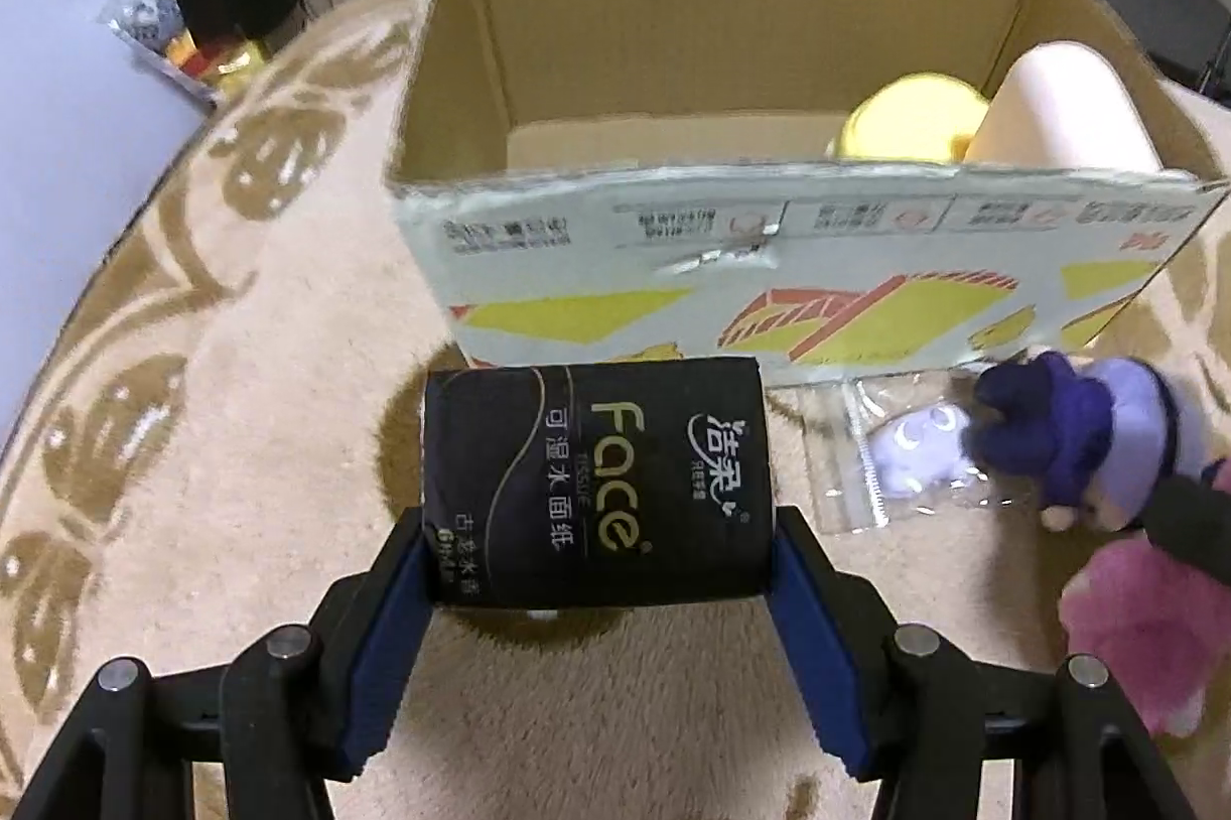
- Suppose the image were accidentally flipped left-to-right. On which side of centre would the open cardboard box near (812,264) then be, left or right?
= left
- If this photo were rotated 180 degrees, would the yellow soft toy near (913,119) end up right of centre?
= no
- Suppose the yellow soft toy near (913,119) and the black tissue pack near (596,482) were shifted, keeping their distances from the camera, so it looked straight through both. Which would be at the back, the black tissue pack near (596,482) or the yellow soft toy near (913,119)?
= the yellow soft toy
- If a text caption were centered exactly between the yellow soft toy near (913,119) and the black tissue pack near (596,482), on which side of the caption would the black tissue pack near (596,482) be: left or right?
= left
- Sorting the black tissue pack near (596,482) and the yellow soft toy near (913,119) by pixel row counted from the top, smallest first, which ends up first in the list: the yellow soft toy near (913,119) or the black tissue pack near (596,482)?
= the yellow soft toy
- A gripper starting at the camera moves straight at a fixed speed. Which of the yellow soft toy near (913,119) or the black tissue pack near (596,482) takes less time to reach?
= the black tissue pack
